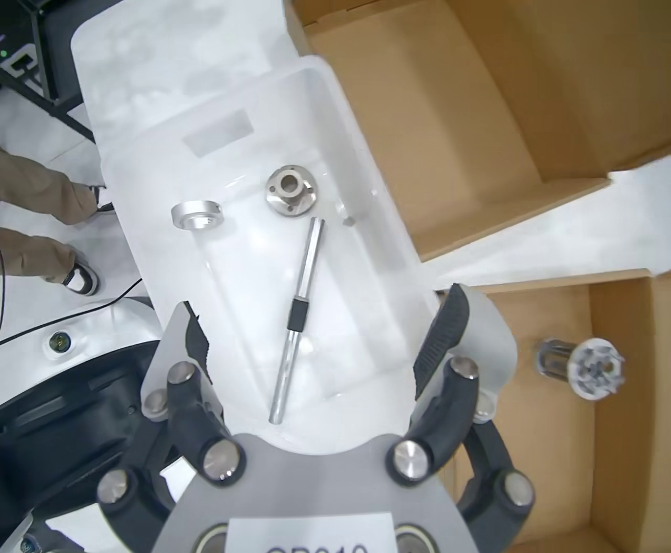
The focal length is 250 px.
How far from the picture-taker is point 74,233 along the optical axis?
843mm

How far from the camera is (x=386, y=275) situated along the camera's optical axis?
0.885 feet

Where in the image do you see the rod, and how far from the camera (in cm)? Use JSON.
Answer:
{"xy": [298, 314], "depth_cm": 26.1}

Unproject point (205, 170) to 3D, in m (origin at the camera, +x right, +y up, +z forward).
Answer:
(-0.145, 0.118, 0.279)

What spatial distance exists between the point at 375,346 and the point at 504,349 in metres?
0.20

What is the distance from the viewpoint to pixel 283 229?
279mm

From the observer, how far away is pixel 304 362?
0.27 meters

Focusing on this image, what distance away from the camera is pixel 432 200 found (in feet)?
0.90

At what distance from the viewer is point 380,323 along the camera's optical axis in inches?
10.71

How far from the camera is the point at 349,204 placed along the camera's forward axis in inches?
10.97

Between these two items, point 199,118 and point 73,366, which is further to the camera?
point 73,366

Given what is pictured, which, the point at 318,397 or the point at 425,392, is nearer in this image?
the point at 425,392

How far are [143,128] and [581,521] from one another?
27.86 inches

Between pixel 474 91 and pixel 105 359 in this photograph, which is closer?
pixel 474 91

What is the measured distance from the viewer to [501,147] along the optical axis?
0.891 ft

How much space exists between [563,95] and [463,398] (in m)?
0.31

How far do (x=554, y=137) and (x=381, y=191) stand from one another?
0.671ft

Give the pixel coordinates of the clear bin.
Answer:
(252, 156)

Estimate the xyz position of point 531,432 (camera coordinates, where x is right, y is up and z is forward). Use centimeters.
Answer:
(22.3, -17.7, 26.9)
